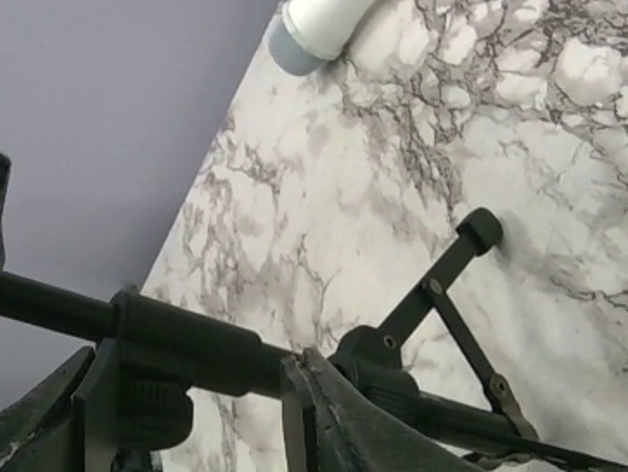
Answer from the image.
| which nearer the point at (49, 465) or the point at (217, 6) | point at (49, 465) |
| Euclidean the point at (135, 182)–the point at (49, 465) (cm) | 62.0 |
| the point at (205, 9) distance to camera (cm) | 63.9 |
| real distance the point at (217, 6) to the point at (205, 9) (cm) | 1.2 |
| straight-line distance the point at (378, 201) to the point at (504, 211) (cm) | 9.4 |
